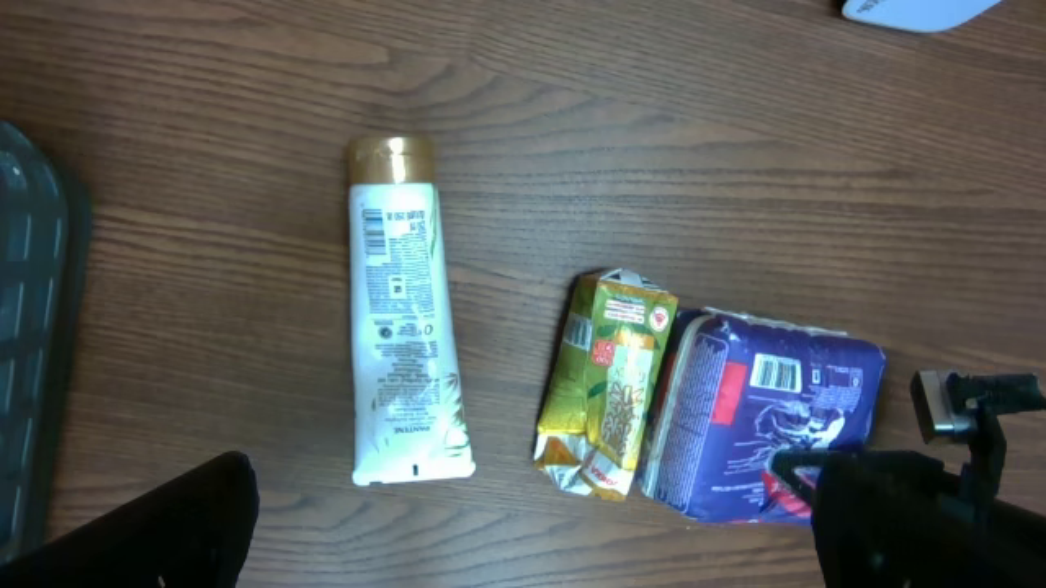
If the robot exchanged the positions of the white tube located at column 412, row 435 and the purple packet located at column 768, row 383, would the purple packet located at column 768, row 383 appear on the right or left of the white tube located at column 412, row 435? Left.
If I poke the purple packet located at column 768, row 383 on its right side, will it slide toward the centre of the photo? Yes.
